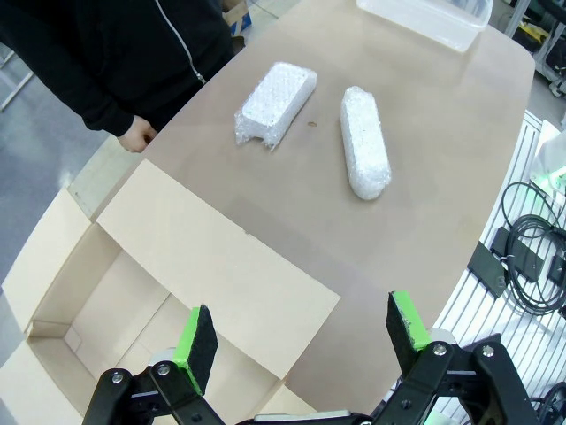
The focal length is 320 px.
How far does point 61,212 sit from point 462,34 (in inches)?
33.20

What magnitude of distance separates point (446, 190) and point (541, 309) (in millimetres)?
389

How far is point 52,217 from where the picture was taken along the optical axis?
436 millimetres

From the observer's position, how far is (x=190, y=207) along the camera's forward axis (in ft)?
1.36

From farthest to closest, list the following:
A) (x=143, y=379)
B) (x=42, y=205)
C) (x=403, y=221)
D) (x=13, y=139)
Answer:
(x=13, y=139)
(x=42, y=205)
(x=403, y=221)
(x=143, y=379)

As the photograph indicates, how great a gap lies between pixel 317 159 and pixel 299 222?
0.12 metres

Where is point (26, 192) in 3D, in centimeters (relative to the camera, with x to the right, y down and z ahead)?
(-169.7, -15.5, 163.3)

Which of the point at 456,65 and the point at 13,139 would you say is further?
the point at 13,139

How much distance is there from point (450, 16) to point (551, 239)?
0.57 m

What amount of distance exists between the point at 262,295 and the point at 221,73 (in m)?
0.47

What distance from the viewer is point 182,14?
52.4 centimetres

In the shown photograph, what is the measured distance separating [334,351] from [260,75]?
0.53 metres

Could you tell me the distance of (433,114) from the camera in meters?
0.55

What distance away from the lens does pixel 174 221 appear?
16.09 inches

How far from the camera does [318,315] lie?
0.36 m

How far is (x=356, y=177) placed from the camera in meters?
0.46

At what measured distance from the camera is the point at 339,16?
2.123ft

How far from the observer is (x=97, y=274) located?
48.3 centimetres

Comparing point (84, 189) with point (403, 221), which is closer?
point (403, 221)

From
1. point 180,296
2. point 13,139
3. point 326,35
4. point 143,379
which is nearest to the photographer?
point 143,379

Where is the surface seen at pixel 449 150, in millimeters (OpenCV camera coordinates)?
(305, -119, 522)

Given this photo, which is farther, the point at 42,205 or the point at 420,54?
the point at 42,205

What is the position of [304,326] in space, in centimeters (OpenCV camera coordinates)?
(2.6, 12.8, 35.7)
